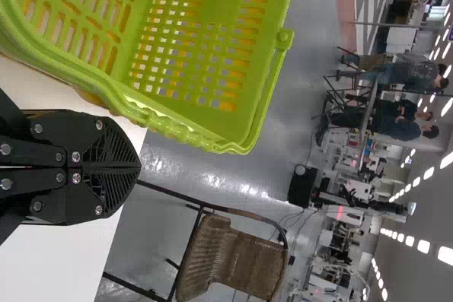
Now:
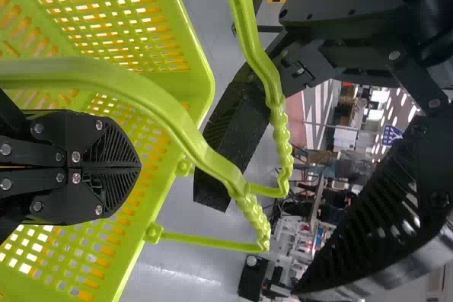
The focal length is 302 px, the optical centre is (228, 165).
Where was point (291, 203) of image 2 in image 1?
[340, 114]
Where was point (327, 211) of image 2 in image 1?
[379, 120]
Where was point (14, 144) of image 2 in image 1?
on the gripper
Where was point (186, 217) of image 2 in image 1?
hidden
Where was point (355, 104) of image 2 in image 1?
out of view
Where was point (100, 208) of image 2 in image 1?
on the gripper
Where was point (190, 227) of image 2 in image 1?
hidden
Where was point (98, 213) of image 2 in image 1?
on the gripper
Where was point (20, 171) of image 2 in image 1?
on the gripper
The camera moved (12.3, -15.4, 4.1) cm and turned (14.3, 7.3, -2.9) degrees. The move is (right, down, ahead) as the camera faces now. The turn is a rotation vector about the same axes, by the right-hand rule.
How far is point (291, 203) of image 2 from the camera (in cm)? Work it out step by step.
In image 1: (340, 114)
Lens distortion: small
Without the rotation = (340, 114) rotated by (-14.3, -7.3, 2.9) degrees = (298, 195)
Parallax in y = 195 - 203 = -8 px, too small to triangulate
Estimated depth ~ 556.9 cm
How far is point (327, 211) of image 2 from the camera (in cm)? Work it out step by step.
In image 1: (379, 120)
Lens distortion: small
Without the rotation = (379, 120) rotated by (-14.3, -7.3, 2.9) degrees = (333, 203)
Parallax in y = 203 - 211 = -8 px, too small to triangulate
Estimated depth ~ 540.6 cm
